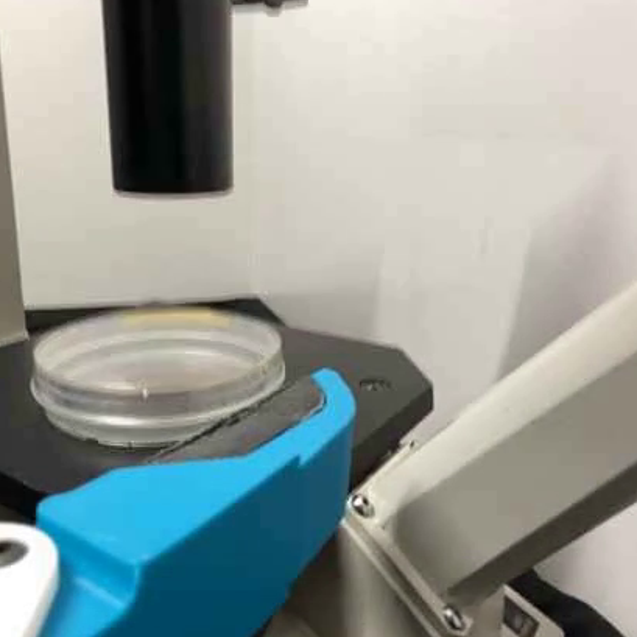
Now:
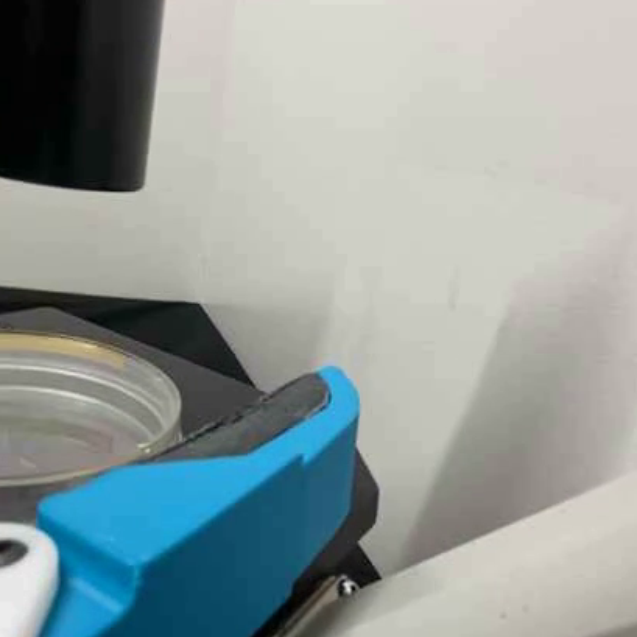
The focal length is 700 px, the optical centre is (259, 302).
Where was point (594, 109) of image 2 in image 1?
[574, 67]
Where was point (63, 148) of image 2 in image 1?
[177, 166]
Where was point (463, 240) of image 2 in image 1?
[483, 196]
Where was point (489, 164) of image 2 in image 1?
[495, 126]
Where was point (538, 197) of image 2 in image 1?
[539, 148]
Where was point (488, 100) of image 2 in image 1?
[486, 72]
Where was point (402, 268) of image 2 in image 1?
[435, 230]
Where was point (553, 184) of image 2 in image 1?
[550, 135]
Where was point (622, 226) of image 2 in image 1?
[611, 161]
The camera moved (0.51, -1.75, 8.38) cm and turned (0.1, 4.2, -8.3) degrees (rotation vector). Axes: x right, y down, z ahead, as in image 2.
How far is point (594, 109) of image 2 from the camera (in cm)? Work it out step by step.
Same point in image 1: (574, 67)
Lens distortion: small
Without the rotation = (574, 67) rotated by (-0.1, -4.2, 8.3) degrees = (543, 118)
Shift in x = 543 - 594 = -51 px
Pixels from centre = 543 - 259 = 284 px
Depth = (focal length · move right - pixels from centre · move ahead) / shift = (700 · 0.51 - 284 · 8.38) / (-51) = (357 - 2379.92) / (-51) = -2022.92 / (-51) = 39.7 cm
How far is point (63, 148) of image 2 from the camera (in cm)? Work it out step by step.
Same point in image 1: (177, 166)
Lens distortion: small
Without the rotation = (177, 166) rotated by (-0.1, -4.2, 8.3) degrees = (145, 152)
Shift in x = 145 - 63 = 82 px
Pixels from centre = 145 - 259 = -114 px
Depth = (focal length · move right - pixels from centre · move ahead) / shift = (700 · 0.51 - (-114) · 8.38) / 82 = (357 - (-955.32)) / 82 = 1312.32 / 82 = 16.0 cm
